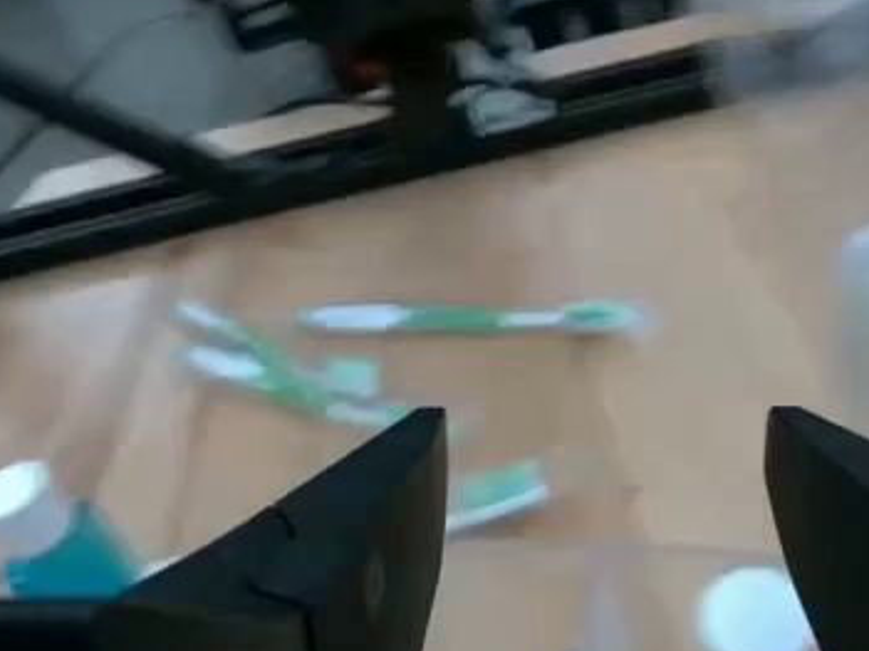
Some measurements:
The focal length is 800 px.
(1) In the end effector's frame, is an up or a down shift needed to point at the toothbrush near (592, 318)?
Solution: down
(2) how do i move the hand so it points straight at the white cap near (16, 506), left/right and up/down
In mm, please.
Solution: 165 to the left; 85 down
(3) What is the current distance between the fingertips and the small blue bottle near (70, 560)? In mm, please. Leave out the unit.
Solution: 222
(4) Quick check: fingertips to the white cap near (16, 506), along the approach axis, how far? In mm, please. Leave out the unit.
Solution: 104
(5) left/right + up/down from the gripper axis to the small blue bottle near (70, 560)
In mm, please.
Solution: 157 to the left; 110 down
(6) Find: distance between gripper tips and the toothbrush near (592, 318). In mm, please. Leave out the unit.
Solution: 276
